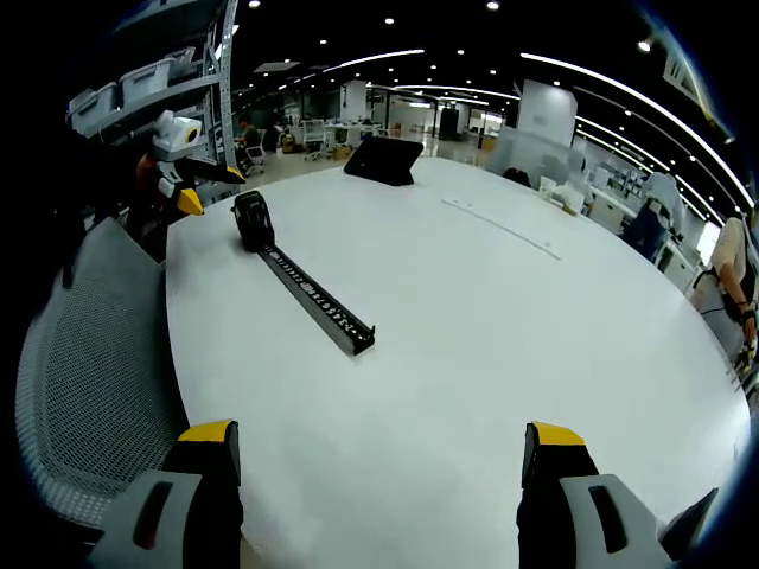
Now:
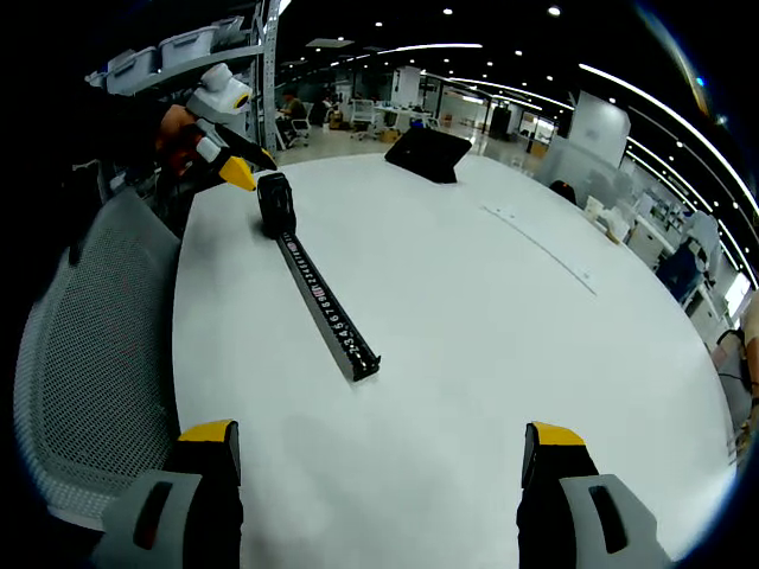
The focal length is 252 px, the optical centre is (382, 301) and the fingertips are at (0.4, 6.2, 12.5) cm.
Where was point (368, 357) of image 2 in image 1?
[363, 331]
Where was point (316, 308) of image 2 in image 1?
[307, 301]
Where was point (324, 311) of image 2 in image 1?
[315, 301]
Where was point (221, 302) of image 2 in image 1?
[212, 313]
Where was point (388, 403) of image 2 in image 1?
[386, 380]
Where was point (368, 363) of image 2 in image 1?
[365, 336]
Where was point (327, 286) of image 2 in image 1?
[314, 281]
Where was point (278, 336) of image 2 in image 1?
[275, 330]
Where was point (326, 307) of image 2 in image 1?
[317, 298]
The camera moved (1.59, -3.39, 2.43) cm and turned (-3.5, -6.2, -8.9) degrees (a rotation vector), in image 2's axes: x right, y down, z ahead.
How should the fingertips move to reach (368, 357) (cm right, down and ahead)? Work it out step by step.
In image 1: (363, 331)
Lens distortion: small
Corrected for the turn = (363, 331) rotated by (3.5, 6.2, 8.9) degrees = (387, 314)
Parallax in y = 314 - 357 = -43 px
Pixels from centre = 314 - 301 = 13 px
Depth = (focal length * move down - pixels from centre * move ahead) / parallax = (252 * (-3.39) - 13 * 2.43) / (-43) = (-854.28 - 31.59) / (-43) = -885.87 / (-43) = 20.6 cm
Right of the camera = (x - centre x) * depth / focal length = (368 - 382) * 20.6 / 252 = -1.1 cm
Down from the camera = (y - centre y) * depth / focal length = (357 - 301) * 20.6 / 252 = 4.6 cm
From the fingertips = (right, down, depth) - fingertips = (-1.1, 4.6, 20.6) - (0.4, 6.2, 12.5) = (-1.5, -1.6, 8.1) cm
If I closed now, would that point be between the fingertips? no
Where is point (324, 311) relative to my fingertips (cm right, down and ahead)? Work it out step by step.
In image 1: (315, 301)
Lens distortion: small
Corrected for the turn = (315, 301) rotated by (3.5, 6.2, 8.9) degrees = (345, 278)
Parallax in y = 278 - 311 = -33 px
Pixels from centre = 278 - 301 = -23 px
Depth = (focal length * move down - pixels from centre * move ahead) / parallax = (252 * (-3.39) - (-23) * 2.43) / (-33) = (-854.28 - (-55.89)) / (-33) = -798.39 / (-33) = 24.2 cm
Right of the camera = (x - centre x) * depth / focal length = (324 - 382) * 24.2 / 252 = -5.6 cm
Down from the camera = (y - centre y) * depth / focal length = (311 - 301) * 24.2 / 252 = 1.0 cm
From the fingertips = (right, down, depth) - fingertips = (-5.6, 1.0, 24.2) - (0.4, 6.2, 12.5) = (-6.0, -5.2, 11.7) cm
If I closed now, would that point be between the fingertips? no
